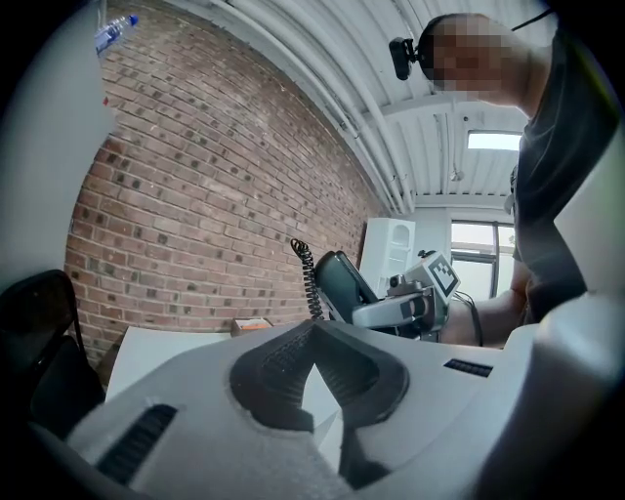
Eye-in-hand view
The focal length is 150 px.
Can you measure the spot located at (341, 281) to pixel (380, 196)? (in centimetres) No need to be exact. Tell me briefly.
Answer: About 249 cm.
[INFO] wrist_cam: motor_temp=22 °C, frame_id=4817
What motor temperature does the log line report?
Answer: The log line reports a motor temperature of 22 °C.
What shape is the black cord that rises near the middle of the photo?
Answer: Coiled, like a spring
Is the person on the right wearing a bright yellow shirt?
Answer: No, the person's shirt is dark.
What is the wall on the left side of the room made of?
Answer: The wall is made of reddish-brown bricks.
